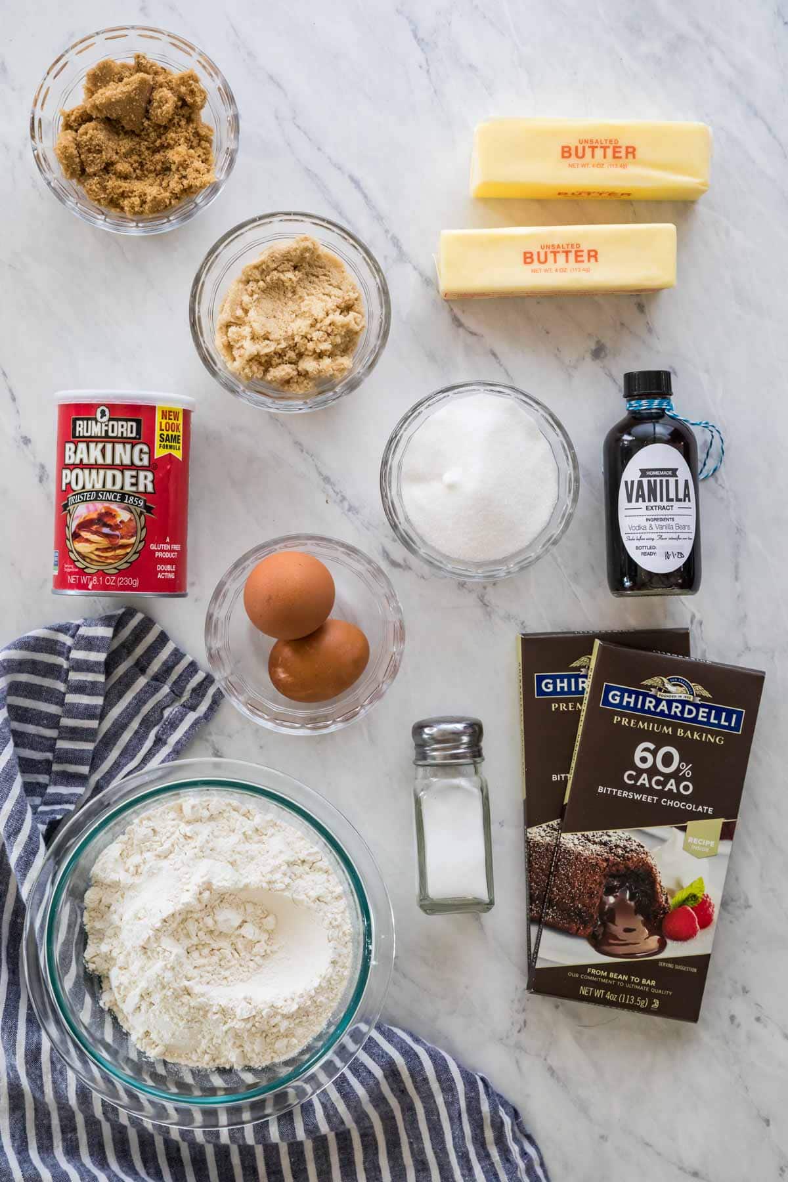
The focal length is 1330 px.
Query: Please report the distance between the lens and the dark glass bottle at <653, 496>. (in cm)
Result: The dark glass bottle at <653, 496> sits about 65.4 cm away.
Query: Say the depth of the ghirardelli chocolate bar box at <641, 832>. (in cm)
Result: The depth is 68.1 cm.
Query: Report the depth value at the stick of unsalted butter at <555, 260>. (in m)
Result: It's roughly 0.675 m from the lens.
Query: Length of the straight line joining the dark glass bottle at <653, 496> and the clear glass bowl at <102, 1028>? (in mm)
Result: Straight line: 368 mm.
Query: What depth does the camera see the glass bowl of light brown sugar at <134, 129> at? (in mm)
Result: 654 mm, roughly.
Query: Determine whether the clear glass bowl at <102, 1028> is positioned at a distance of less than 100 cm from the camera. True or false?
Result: True.
